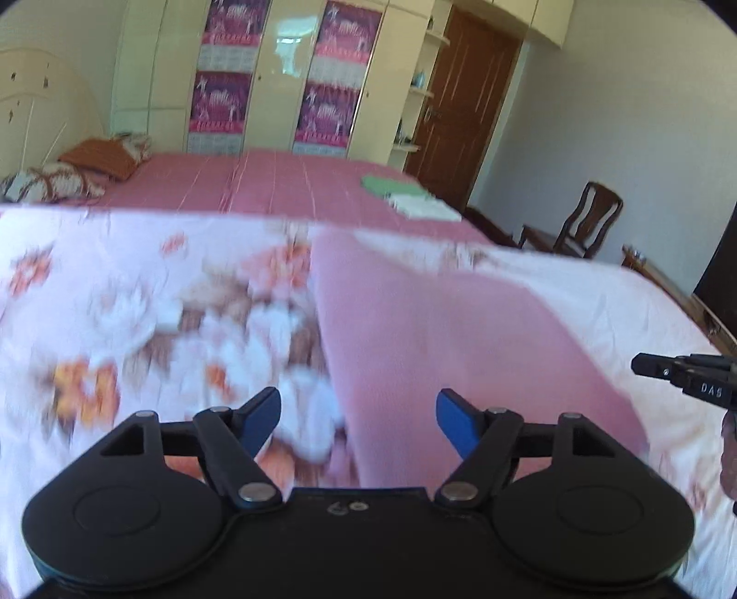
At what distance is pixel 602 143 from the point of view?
6.022ft

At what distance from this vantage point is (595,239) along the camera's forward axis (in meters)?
1.985

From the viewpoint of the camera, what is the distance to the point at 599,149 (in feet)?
6.120

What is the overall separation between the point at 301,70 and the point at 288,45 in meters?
0.208

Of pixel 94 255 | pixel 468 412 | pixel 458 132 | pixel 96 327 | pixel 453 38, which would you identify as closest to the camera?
pixel 468 412

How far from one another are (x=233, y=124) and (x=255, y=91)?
10.37 inches

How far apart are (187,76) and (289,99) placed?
718 mm

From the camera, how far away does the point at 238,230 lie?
14.35 inches

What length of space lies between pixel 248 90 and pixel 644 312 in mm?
2332

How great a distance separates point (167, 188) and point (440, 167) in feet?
8.406

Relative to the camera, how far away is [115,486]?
0.169 feet

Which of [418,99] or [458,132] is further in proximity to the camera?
[458,132]

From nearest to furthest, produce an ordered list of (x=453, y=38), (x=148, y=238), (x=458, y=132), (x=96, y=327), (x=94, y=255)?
(x=96, y=327) < (x=94, y=255) < (x=148, y=238) < (x=453, y=38) < (x=458, y=132)

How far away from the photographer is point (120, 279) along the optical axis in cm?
25.6

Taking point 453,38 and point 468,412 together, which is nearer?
point 468,412

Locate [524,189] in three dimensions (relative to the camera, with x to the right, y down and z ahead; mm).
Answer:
(1478, -1115, 2700)

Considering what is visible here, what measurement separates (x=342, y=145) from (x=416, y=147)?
0.728 m

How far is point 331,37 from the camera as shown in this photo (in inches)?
67.16

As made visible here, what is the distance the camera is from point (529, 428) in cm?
8.8

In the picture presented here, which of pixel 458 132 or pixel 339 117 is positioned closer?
pixel 339 117

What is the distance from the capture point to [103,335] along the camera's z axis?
202 mm

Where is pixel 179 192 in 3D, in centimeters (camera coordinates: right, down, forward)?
(-69.6, -46.7, 114.2)

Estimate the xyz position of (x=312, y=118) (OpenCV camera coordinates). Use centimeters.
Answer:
(-32.3, -132.7, 206.1)
